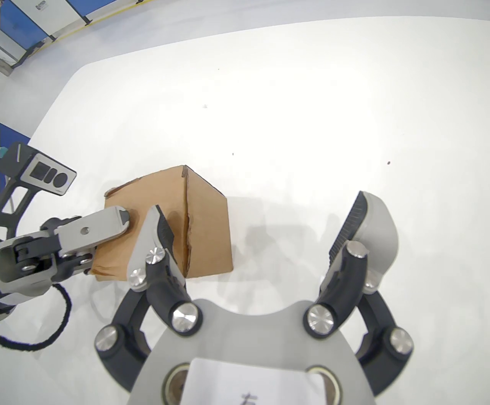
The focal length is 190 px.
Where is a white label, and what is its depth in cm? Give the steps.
Position in the image: (211, 381)
Edge pixels: (185, 381), (323, 381)
Apparent span = 323 - 185 = 138 px
Actual span ≈ 3.5 cm
Depth = focal length · actual span / apparent span = 190 · 3.5 / 138 = 4.8 cm
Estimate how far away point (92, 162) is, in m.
0.308
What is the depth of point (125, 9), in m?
2.539
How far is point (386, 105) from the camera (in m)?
0.201
